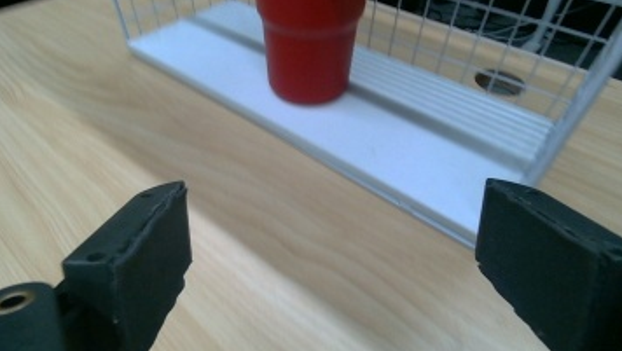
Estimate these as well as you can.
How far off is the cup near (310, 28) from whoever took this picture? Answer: 272 millimetres
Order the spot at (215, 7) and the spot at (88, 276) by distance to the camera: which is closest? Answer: The spot at (88, 276)
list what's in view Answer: red cup, white wire rack, wood-grain table, black gripper fingers, some cables
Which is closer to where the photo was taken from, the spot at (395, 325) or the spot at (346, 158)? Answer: The spot at (395, 325)
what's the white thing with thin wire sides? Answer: It looks like a wire rack or basket with a flat white base.
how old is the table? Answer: can't tell from a photo
